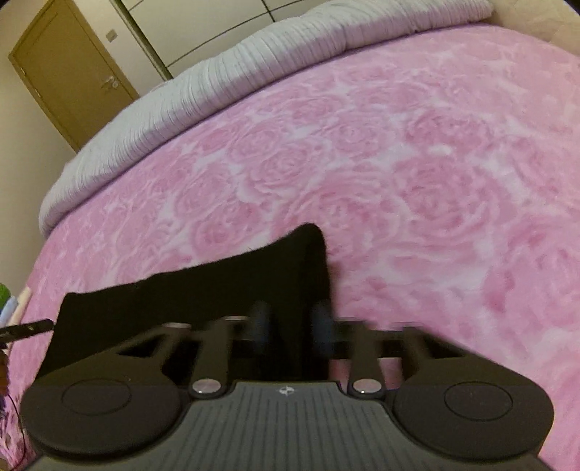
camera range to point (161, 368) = 6.1 centimetres
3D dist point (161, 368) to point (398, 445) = 6.0 centimetres
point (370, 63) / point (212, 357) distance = 63.6 centimetres
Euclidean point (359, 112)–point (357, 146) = 9.8 centimetres
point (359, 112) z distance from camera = 35.7 centimetres
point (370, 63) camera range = 48.4 centimetres
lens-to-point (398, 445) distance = 3.7 centimetres
